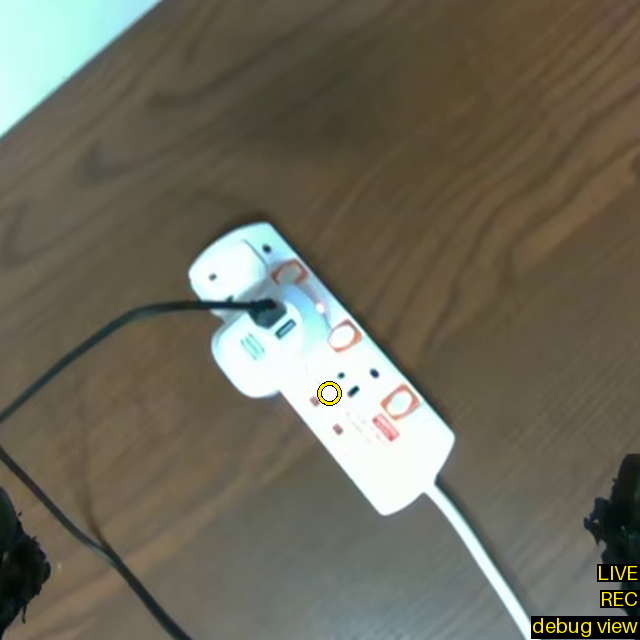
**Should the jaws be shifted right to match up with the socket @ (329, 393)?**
Yep

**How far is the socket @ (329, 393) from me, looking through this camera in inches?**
14.7 inches

